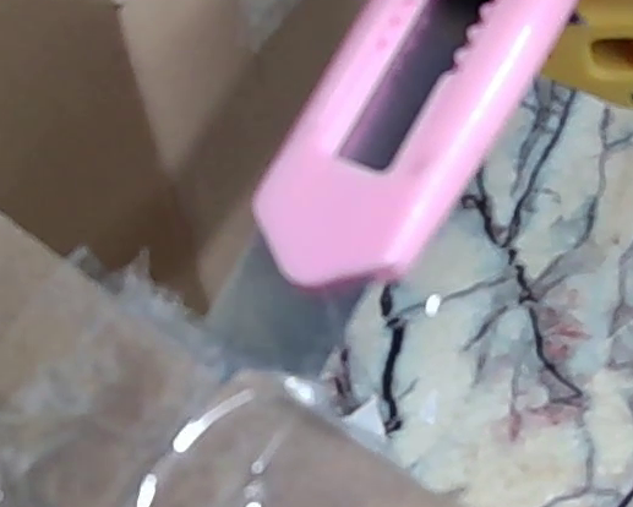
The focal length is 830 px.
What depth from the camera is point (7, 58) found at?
0.581ft

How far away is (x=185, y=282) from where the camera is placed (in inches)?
9.23

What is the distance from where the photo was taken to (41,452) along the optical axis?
0.332 ft

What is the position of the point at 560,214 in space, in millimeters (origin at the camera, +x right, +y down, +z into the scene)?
(96, -17, 313)

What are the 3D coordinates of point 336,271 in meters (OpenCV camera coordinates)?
(0.002, 0.002, 0.101)

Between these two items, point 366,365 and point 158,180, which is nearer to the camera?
point 158,180

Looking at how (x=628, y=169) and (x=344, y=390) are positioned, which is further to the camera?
(x=628, y=169)

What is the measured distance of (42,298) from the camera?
113 millimetres

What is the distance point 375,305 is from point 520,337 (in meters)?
0.054

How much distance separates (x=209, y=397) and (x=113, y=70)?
0.089 metres

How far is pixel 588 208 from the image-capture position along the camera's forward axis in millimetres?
314

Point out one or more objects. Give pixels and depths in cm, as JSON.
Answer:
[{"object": "pink knife", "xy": [397, 125], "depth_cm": 10.8}]

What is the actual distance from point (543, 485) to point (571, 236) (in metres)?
0.100

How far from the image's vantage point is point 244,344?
10.6 centimetres

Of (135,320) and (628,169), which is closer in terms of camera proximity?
(135,320)

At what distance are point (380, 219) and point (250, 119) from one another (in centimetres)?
12.4

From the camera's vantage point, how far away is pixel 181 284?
0.237m

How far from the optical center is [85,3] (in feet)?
0.493
